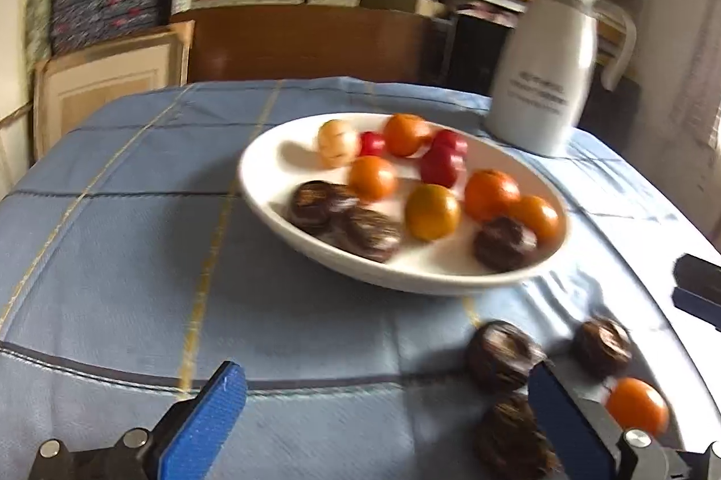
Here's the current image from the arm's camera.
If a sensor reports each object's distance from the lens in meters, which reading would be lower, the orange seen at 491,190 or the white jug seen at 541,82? the orange
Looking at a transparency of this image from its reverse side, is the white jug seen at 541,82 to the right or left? left
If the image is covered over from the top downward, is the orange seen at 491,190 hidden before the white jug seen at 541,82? no
